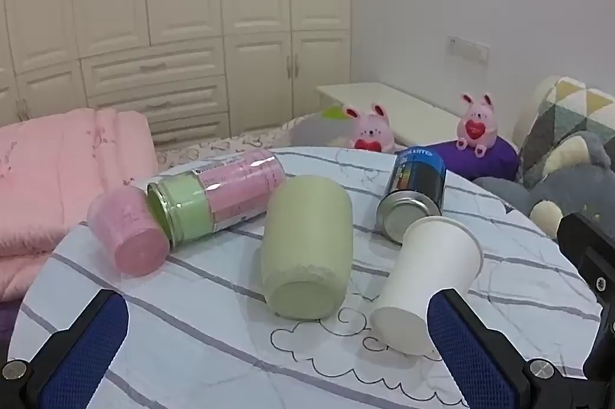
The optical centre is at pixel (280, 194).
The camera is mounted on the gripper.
The camera defines the axes x right, y down, z forward. What's the position of the pink lid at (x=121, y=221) relative to it in centimetres?
-13.6, 2.9, 30.0

